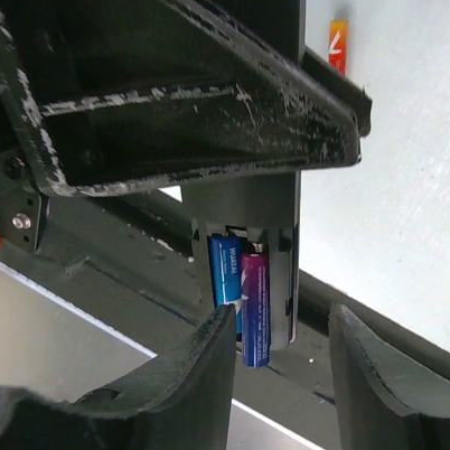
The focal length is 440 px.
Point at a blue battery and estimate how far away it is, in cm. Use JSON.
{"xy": [225, 247], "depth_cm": 14.7}
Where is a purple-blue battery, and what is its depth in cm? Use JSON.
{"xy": [254, 264], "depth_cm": 14.9}
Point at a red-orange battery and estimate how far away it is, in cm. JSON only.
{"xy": [339, 27], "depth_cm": 24.0}
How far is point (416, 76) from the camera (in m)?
0.25
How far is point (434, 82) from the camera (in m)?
0.25
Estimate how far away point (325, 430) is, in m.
0.40
